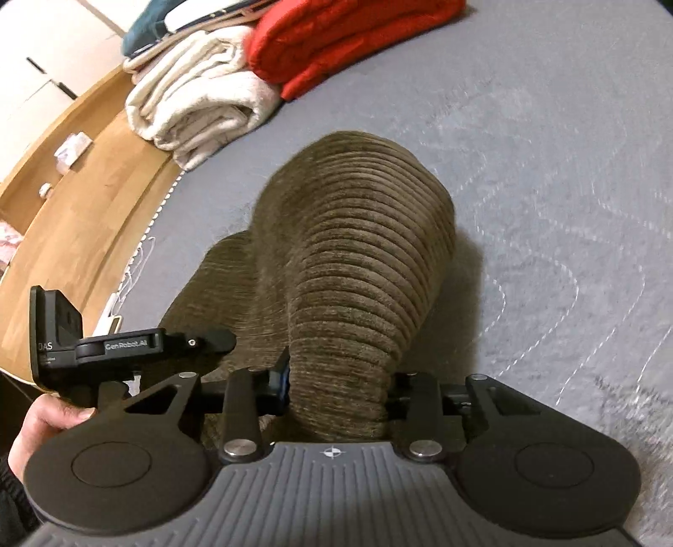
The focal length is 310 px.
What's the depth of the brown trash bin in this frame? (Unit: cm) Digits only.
Not in this picture

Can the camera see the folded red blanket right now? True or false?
True

